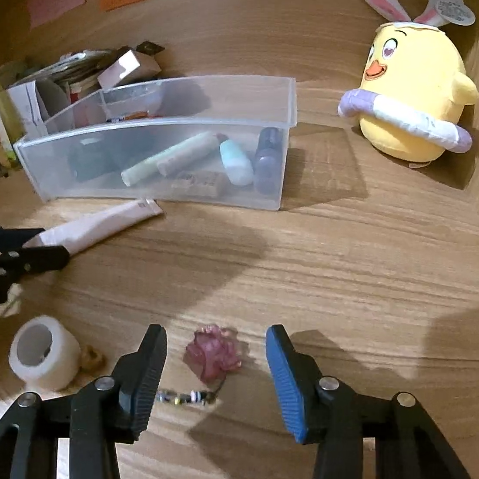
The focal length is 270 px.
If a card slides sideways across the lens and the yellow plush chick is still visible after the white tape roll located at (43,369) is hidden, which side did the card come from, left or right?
Left

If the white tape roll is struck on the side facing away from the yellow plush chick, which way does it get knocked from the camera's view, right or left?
Right

